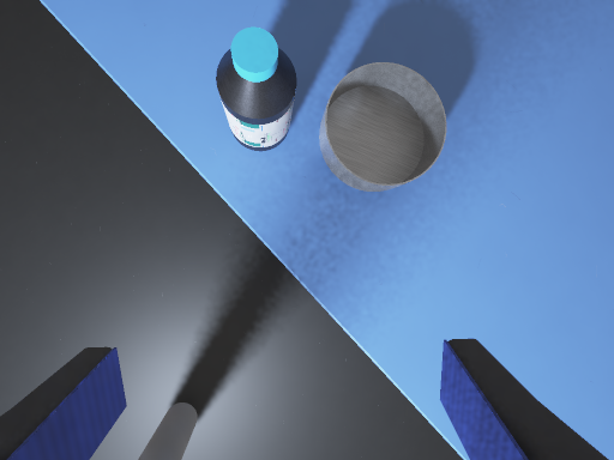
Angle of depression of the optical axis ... 84°
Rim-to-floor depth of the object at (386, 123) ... 44 millimeters
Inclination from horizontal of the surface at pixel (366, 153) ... 0°
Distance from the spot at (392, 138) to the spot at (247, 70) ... 195 millimeters
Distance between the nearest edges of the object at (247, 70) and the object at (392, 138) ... 30 millimeters
